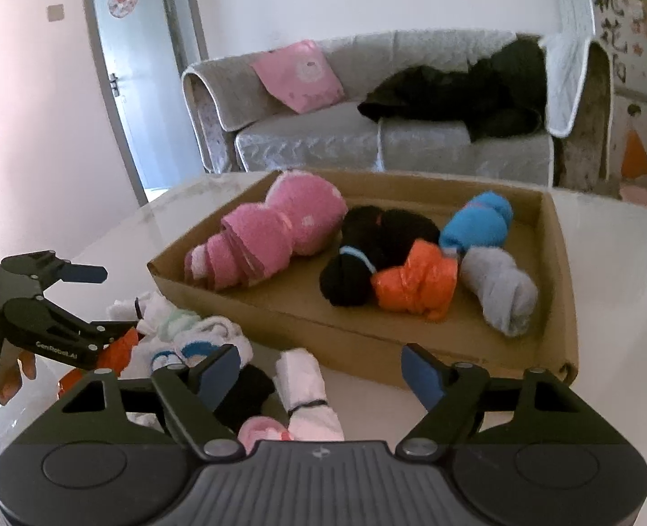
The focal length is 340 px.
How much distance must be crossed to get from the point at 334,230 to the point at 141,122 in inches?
92.28

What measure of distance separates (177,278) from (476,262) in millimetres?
250

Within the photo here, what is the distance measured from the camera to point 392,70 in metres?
1.343

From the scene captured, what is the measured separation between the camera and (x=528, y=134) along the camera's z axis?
82.6 centimetres

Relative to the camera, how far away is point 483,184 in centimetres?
30.6

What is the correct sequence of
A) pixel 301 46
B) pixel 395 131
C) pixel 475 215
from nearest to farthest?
pixel 475 215 < pixel 395 131 < pixel 301 46

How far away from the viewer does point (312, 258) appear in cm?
31.3

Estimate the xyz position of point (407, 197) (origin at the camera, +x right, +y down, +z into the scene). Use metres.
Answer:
(0.093, -0.073, 0.360)

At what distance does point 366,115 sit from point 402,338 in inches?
40.86

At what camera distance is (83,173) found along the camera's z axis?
1156 mm

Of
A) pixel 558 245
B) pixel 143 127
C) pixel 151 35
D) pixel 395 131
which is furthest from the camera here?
pixel 143 127

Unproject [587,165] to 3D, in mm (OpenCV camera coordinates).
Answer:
(843, -317, 793)

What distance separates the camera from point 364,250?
0.235 meters

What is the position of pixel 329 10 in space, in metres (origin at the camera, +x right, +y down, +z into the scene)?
(0.033, -1.307, 1.374)

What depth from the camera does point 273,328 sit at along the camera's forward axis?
0.694ft

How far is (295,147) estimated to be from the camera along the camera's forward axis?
116.9cm

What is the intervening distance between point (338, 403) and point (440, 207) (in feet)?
0.791

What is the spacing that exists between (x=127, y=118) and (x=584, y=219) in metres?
2.637

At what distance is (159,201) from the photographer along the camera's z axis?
0.565 metres

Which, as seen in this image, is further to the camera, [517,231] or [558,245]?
[517,231]

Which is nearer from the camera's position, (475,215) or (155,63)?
(475,215)

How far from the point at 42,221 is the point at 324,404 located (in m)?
1.459

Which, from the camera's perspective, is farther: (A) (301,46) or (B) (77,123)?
(A) (301,46)
